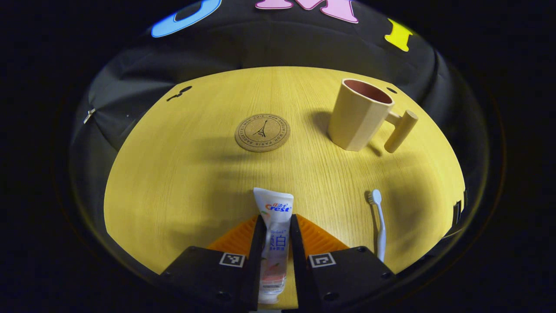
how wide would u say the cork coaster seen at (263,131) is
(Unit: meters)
Roughly 0.093 m.
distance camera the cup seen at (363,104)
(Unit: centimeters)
I'd estimate 12.7 cm.
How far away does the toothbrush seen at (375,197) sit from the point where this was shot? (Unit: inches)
Somewhere near 6.0 in.
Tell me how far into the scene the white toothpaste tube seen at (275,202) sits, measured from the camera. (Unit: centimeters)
13.0 cm or so.
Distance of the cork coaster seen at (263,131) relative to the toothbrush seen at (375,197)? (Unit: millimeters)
Looks like 210 mm.
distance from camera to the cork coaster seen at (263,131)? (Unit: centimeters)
Its depth is about 22.9 cm.
